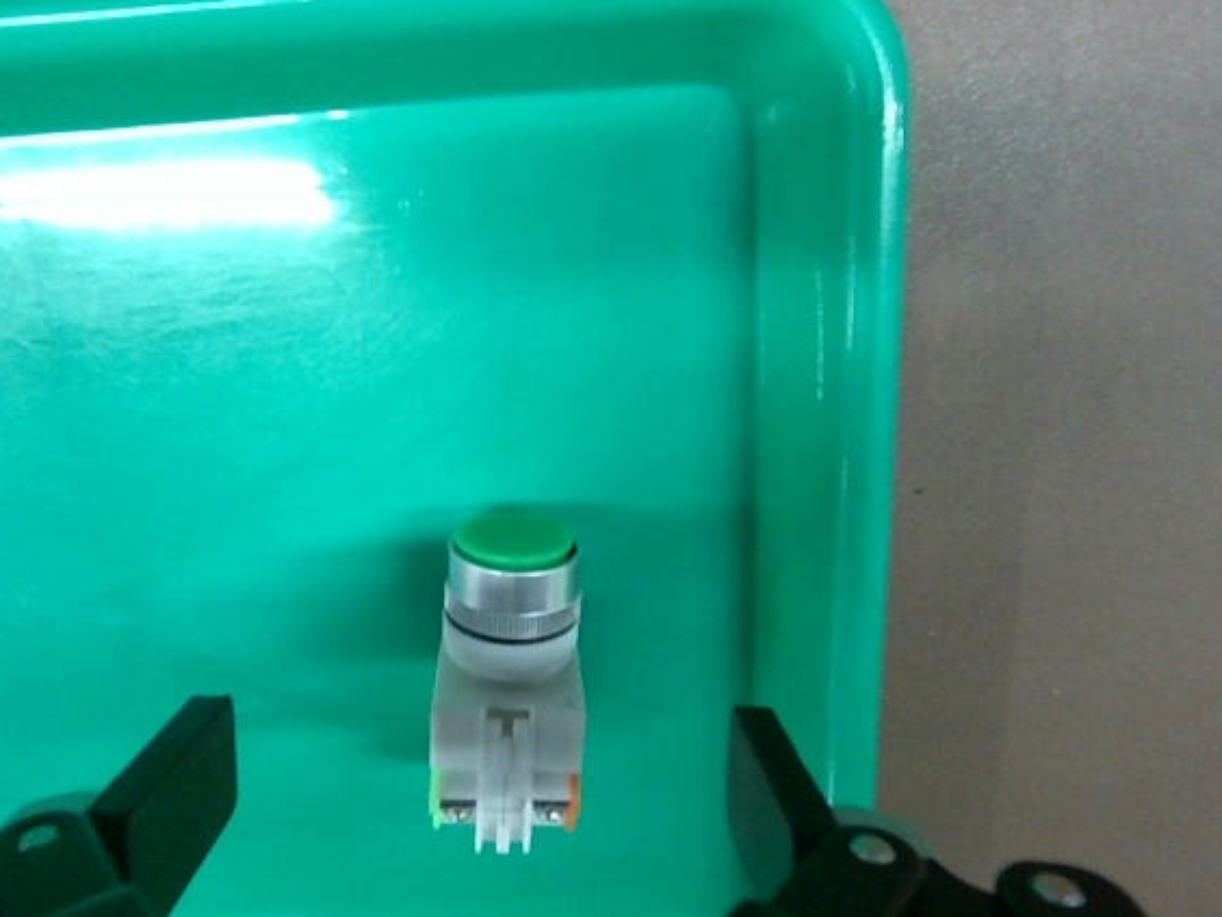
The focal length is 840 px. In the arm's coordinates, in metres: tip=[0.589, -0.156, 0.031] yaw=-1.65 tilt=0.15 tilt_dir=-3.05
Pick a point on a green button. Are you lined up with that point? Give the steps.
Green button: at (510, 686)
Spot straight below the gripper: (482, 754)
Gap right in the picture ≈ 0.006 m
Gap up in the picture ≈ 0.014 m
Picture right, in the arm's axes = (cos(yaw), sin(yaw)) = (cos(-1.65), sin(-1.65)) = (-0.079, -0.997)
Picture up, in the arm's axes = (-sin(yaw), cos(yaw)) = (0.997, -0.079)
Move = gap right × picture right + gap up × picture up = 0.006 × (-0.079, -0.997) + 0.014 × (0.997, -0.079) = (0.013, -0.007) m
New position = tip + move = (0.589, -0.156) + (0.013, -0.007) = (0.602, -0.163) m
Distance to move = √(0.013² + (-0.007)²) = 0.015 m
Lined up (within 0.02 m)? 0.015 < 0.02, so yes
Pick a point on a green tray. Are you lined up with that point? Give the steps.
Green tray: at (96, 406)
Spot straight below the gripper: (482, 754)
Gap right in the picture ≈ -0.081 m
Gap up in the picture ≈ 0.066 m
Picture right, in the arm's axes = (cos(yaw), sin(yaw)) = (cos(-1.65), sin(-1.65)) = (-0.079, -0.997)
Picture up, in the arm's axes = (-sin(yaw), cos(yaw)) = (0.997, -0.079)
Move = gap right × picture right + gap up × picture up = -0.081 × (-0.079, -0.997) + 0.066 × (0.997, -0.079) = (0.072, 0.076) m
New position = tip + move = (0.589, -0.156) + (0.072, 0.076) = (0.661, -0.080) m
Distance to move = √(0.072² + 0.076²) = 0.105 m
Lined up (within 0.02 m)? 0.105 ≥ 0.02, so no
